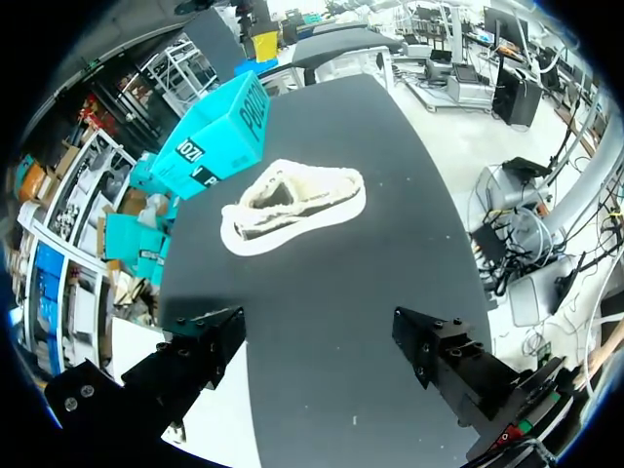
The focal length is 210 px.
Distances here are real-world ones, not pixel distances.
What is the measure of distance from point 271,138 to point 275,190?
0.281m

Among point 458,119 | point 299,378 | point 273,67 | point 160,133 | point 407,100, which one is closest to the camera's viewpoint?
point 299,378

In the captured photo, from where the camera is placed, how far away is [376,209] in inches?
12.77

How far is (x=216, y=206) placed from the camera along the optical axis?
0.456 meters

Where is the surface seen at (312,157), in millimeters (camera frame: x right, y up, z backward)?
(-14, 179, -420)

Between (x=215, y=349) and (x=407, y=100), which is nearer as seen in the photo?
(x=215, y=349)

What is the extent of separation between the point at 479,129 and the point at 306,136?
1.714m

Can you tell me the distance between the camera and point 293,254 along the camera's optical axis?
0.336m

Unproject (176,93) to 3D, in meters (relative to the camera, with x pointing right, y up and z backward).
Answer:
(-2.535, 2.632, -2.288)

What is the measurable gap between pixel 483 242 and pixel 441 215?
2.548 ft

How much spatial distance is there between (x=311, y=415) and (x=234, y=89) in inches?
36.38

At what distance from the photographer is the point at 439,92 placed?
1343 mm

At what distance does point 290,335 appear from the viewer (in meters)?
0.283

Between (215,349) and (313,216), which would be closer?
(215,349)

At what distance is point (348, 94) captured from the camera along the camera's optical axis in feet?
1.665

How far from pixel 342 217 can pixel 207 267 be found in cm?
29.5

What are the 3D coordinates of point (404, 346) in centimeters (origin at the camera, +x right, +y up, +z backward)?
(4.3, -5.4, -8.8)

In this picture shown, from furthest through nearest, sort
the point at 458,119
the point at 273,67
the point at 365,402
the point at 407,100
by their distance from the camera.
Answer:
the point at 407,100
the point at 458,119
the point at 273,67
the point at 365,402

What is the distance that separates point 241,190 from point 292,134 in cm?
19.9

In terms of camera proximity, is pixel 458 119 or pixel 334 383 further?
pixel 458 119

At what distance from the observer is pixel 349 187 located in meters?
0.324

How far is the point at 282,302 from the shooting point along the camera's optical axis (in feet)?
1.011

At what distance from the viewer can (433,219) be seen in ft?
0.946
